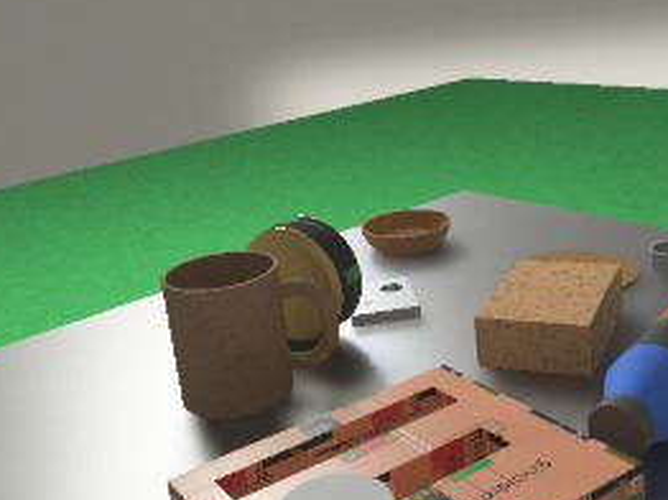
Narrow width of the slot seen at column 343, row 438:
0.9 in
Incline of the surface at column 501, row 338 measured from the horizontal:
90°
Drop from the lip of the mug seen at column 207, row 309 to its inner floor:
2.9 in
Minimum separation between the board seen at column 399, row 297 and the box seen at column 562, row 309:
2.6 in
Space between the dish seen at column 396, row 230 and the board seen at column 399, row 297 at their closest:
2.6 in
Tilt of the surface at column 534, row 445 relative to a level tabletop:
0°
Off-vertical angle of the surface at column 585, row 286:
90°
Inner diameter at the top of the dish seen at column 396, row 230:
3.1 in
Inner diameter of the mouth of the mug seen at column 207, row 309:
2.6 in
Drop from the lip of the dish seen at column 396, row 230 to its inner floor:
0.6 in
